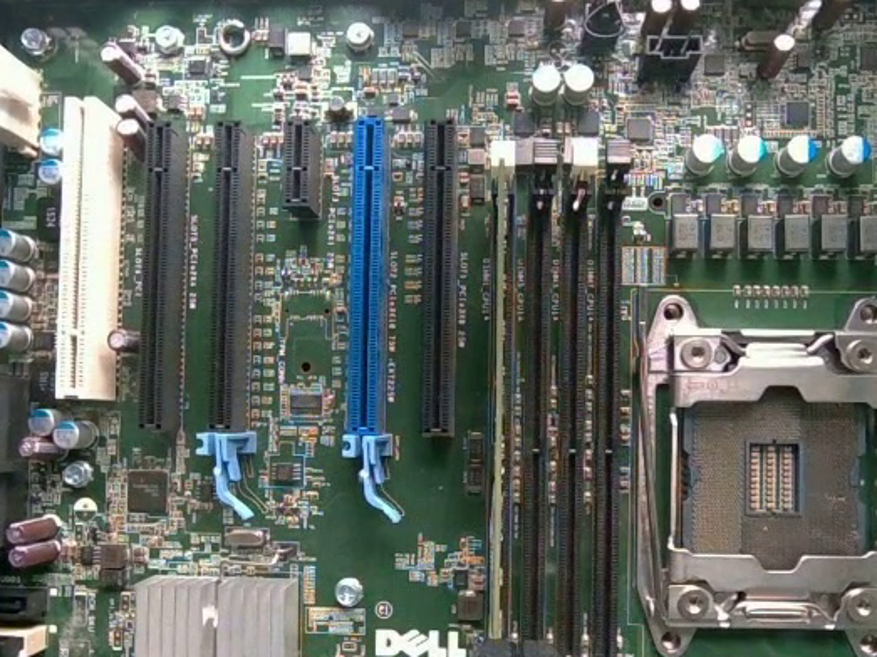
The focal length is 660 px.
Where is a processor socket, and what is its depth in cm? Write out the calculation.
Position in the image: (772, 480)
Edge pixels: (772, 629), (776, 331)
Span in pixels = √((776 − 772)² + (629 − 331)²) = 298 px
True span ≈ 8.4 cm
Distance = focal length × true span ÷ span in pixels = 660 × 8.4 ÷ 298 = 18.6 cm
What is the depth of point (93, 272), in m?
0.188
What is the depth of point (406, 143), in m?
0.196
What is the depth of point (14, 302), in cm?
19.2
